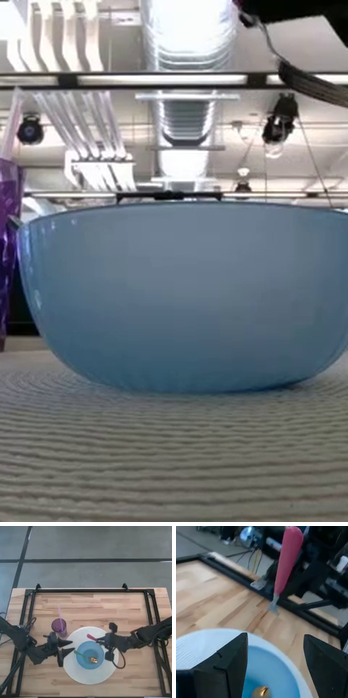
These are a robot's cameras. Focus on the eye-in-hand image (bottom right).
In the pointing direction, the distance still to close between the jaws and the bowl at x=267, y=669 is 18cm.
